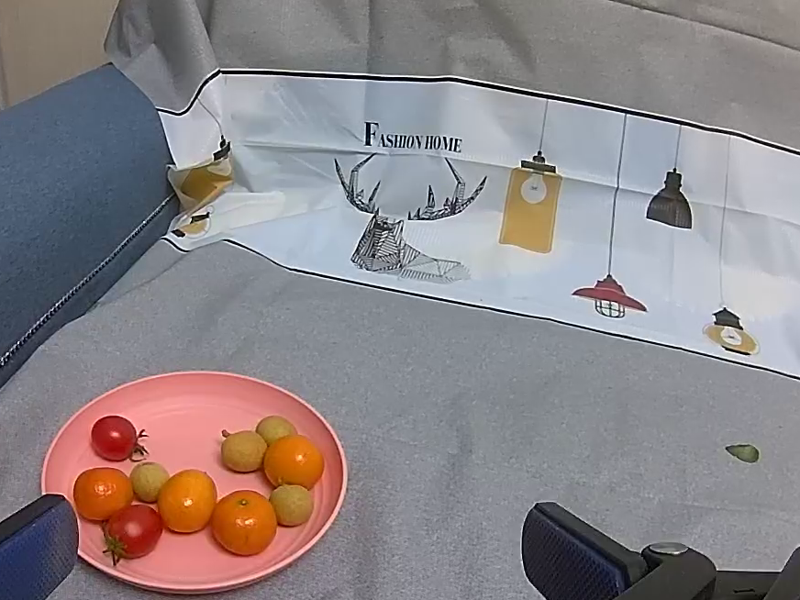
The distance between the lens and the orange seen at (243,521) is 390 mm.
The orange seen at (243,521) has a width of 39 mm.
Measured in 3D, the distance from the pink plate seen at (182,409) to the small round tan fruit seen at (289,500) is 128 mm.
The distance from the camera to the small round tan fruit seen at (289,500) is 416 mm.
